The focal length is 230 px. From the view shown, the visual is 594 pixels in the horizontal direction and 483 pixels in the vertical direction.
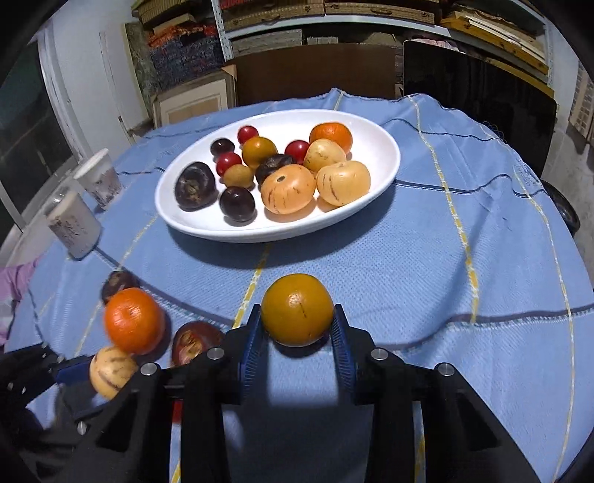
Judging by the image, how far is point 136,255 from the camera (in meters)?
0.19

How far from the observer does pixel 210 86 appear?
3.128 feet

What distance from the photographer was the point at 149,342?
0.11 meters

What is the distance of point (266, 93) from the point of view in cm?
99.9

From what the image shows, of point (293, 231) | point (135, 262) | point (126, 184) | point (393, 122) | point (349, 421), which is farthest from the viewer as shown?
point (126, 184)

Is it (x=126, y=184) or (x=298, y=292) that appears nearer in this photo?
(x=298, y=292)

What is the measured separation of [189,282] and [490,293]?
216 mm

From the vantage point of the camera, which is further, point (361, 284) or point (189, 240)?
point (189, 240)

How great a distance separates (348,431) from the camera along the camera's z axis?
92mm

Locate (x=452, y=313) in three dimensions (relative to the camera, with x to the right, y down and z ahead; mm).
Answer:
(85, 33, 103)

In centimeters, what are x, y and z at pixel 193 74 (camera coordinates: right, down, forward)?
(-66.1, -113.1, 99.7)

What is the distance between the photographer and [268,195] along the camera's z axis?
0.555 ft

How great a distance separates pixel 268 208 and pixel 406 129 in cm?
26.4

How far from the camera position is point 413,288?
140 millimetres

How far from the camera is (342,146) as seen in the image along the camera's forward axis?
0.691 feet

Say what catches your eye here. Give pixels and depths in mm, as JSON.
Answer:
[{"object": "amber fruit", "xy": [297, 310], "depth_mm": 100}]

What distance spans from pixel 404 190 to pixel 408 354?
0.510ft

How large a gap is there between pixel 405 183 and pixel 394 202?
37 millimetres
